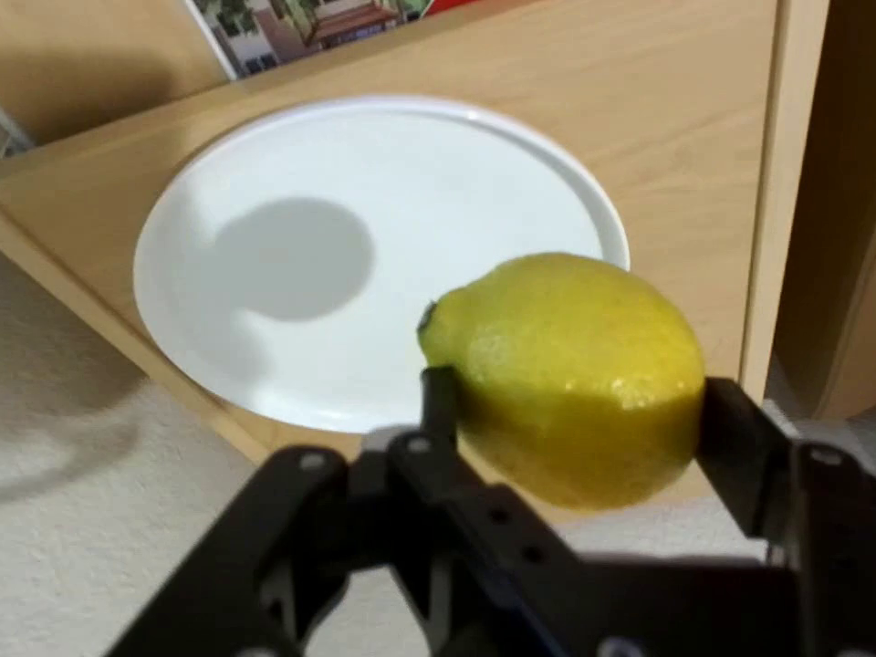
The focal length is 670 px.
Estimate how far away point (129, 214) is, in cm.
33.0
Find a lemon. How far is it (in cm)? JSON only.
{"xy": [562, 338], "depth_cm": 14.8}
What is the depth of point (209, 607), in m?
0.082
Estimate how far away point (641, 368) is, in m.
0.147
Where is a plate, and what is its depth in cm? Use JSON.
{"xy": [356, 203], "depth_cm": 32.1}
